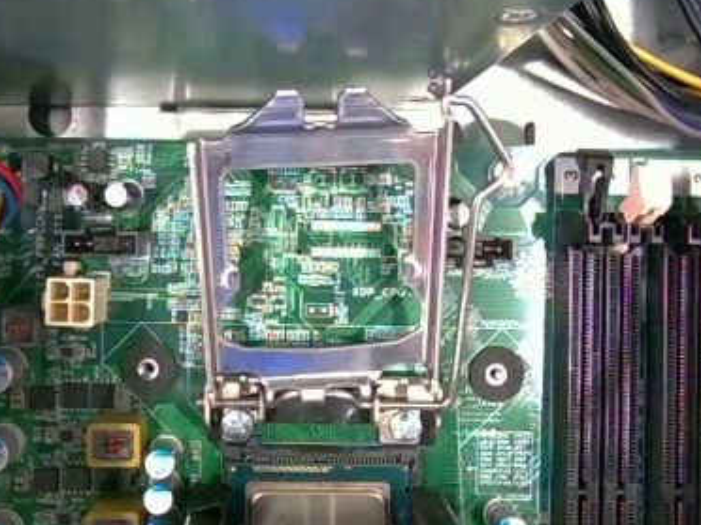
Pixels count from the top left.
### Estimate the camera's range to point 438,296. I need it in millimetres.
That's 149 mm.

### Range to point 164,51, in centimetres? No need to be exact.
11 cm, roughly.

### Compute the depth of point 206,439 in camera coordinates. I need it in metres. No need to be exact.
It's roughly 0.16 m from the lens.

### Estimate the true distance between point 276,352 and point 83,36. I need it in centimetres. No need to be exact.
Approximately 8 cm.

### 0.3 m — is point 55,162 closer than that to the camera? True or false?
true

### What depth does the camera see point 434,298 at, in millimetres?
Approximately 150 mm.

